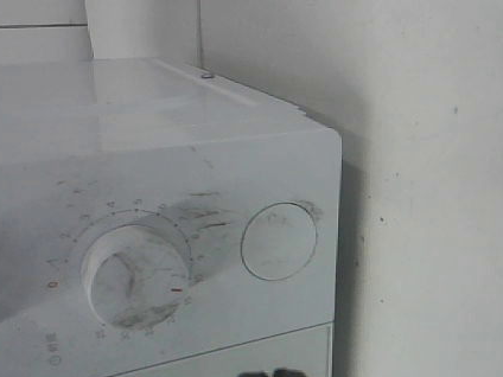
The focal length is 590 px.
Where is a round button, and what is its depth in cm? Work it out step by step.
Pixel: (280, 243)
Edge pixels: (278, 204), (278, 280)
Apparent size = 280 - 204 = 76 px
True size ~ 3.4 cm
Depth = focal length * true size / apparent size = 590 * 3.4 / 76 = 26.4 cm
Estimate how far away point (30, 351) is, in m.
0.226
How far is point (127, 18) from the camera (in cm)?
67.9
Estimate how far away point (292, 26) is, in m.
0.311
